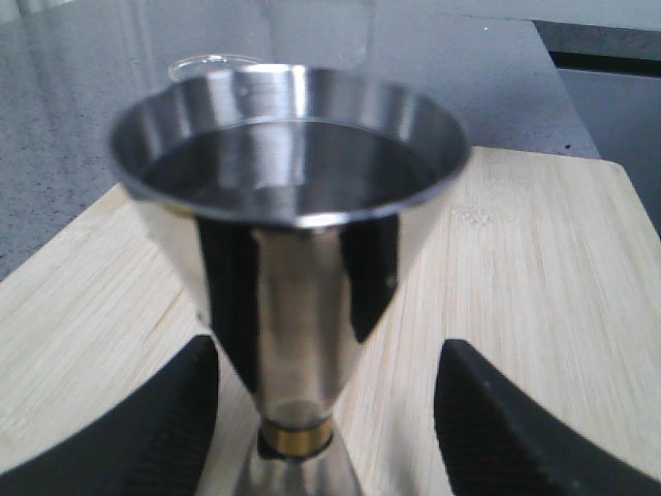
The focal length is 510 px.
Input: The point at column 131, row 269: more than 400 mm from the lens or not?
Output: No
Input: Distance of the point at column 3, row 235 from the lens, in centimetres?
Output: 26.7
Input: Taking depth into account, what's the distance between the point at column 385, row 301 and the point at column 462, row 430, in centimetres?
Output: 4.2
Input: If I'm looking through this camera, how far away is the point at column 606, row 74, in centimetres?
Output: 75.2
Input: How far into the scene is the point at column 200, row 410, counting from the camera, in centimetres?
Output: 9.9
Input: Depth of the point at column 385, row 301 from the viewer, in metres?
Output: 0.073
